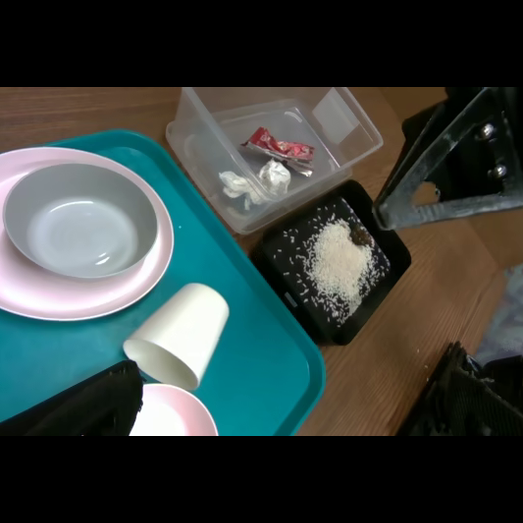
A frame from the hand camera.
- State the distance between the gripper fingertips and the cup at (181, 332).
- 20.6 cm
